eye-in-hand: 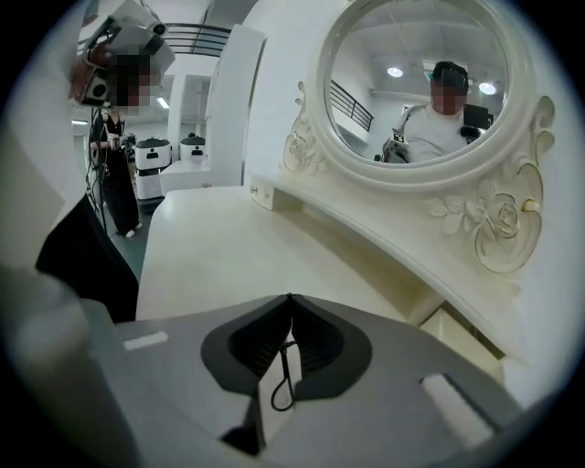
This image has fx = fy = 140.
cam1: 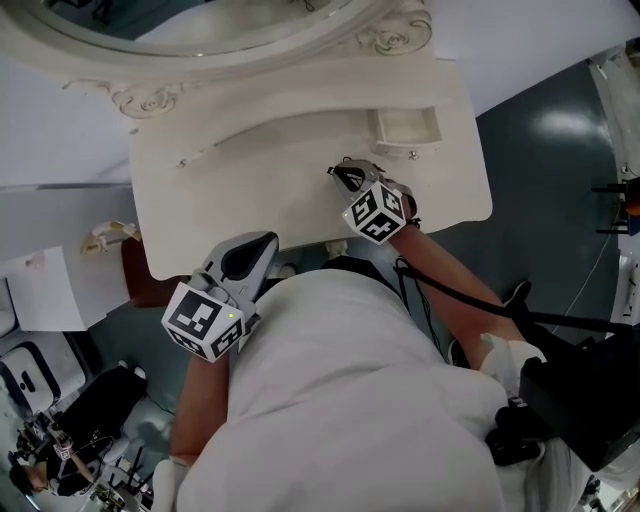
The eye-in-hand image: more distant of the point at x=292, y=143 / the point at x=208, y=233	the point at x=292, y=143
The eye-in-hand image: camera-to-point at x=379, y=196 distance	25.1 cm
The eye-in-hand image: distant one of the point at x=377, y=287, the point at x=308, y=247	the point at x=308, y=247
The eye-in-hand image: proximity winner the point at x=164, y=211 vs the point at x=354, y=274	the point at x=354, y=274
